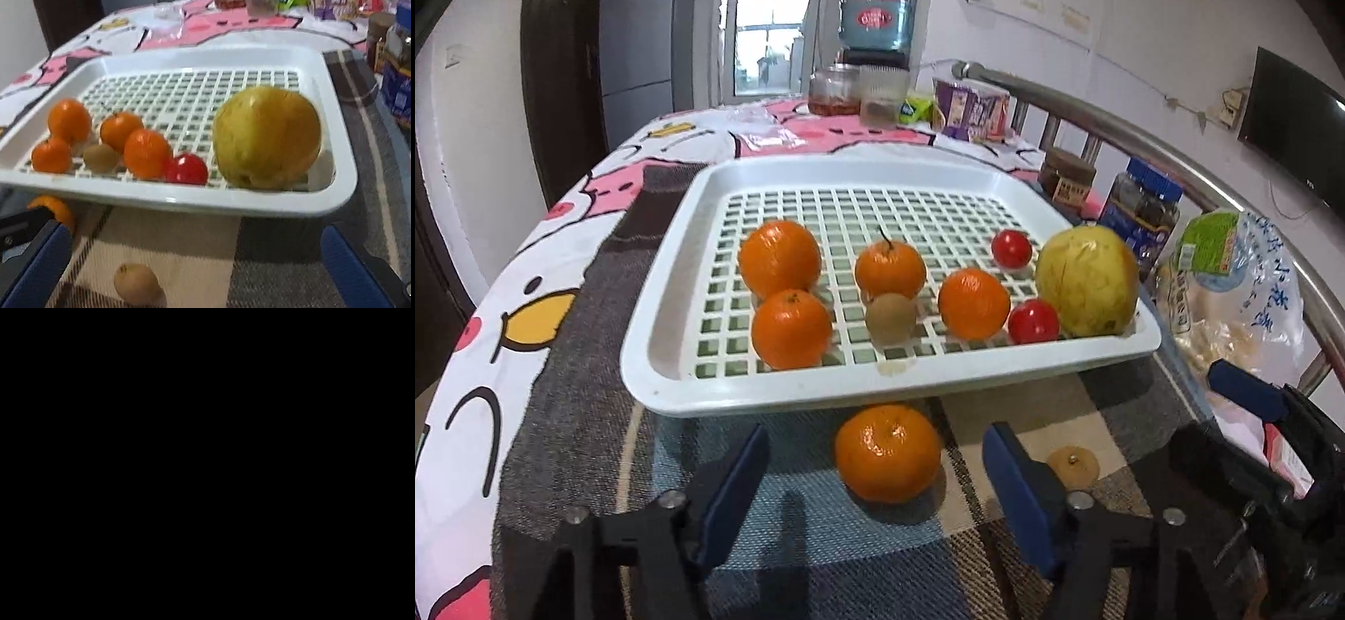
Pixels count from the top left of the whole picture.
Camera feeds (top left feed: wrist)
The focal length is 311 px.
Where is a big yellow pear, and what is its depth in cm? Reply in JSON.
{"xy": [267, 137], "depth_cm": 16.9}
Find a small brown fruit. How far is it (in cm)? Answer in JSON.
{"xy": [137, 284], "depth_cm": 15.1}
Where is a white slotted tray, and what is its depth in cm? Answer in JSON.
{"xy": [340, 121], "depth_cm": 21.6}
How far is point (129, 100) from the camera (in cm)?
34.7
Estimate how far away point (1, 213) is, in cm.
23.8
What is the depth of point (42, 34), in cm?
182.1
